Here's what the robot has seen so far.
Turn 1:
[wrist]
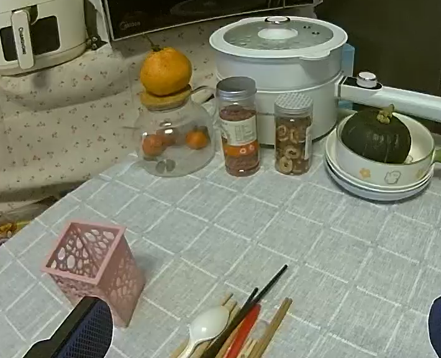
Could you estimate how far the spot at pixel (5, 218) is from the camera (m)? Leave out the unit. 0.76
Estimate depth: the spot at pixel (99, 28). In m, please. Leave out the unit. 0.78
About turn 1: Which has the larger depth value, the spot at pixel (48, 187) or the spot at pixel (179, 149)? spot at pixel (48, 187)
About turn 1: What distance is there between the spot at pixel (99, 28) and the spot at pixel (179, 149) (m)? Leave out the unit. 0.39
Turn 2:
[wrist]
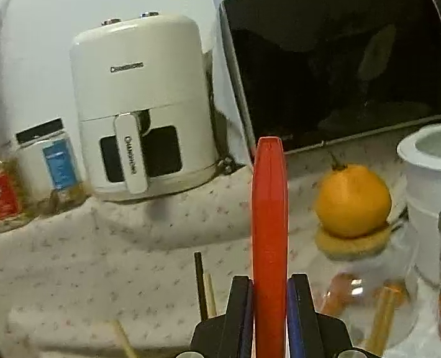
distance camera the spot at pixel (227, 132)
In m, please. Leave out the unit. 0.69
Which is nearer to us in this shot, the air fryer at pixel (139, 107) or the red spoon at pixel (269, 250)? red spoon
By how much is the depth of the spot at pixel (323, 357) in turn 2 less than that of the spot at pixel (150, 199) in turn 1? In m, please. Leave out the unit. 0.51
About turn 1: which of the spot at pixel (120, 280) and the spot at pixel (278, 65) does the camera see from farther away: spot at pixel (278, 65)
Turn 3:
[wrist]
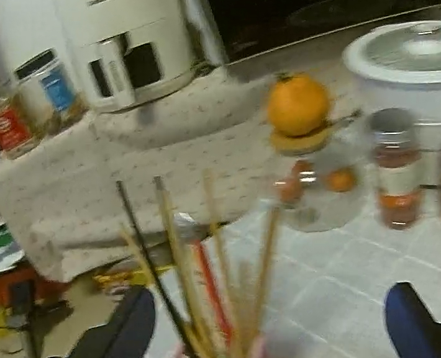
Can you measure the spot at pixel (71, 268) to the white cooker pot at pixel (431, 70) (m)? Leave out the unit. 0.80
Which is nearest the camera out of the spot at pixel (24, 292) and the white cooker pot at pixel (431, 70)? white cooker pot at pixel (431, 70)
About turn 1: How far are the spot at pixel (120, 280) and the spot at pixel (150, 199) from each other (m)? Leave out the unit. 0.21
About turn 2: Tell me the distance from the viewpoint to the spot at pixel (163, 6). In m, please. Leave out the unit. 0.79
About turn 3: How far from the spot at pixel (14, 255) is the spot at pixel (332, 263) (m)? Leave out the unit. 0.73
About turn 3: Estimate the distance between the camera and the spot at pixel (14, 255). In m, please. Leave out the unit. 0.80
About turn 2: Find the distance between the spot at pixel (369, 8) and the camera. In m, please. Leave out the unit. 0.51
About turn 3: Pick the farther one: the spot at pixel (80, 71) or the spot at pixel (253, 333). spot at pixel (80, 71)
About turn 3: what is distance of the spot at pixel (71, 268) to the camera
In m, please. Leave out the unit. 0.82
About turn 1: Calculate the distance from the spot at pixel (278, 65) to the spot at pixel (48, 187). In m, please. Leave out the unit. 0.57
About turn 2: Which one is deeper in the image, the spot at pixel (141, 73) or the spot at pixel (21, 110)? spot at pixel (21, 110)
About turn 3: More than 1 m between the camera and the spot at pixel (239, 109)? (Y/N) N
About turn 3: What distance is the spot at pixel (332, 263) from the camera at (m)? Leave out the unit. 0.45
